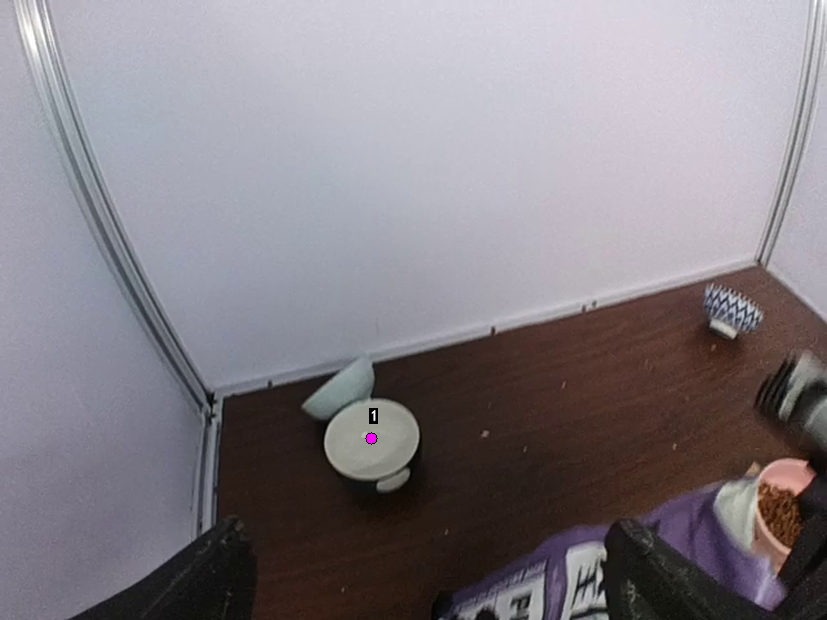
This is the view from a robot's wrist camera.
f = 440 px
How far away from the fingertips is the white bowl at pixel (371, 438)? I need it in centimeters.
39.9 cm in a straight line.
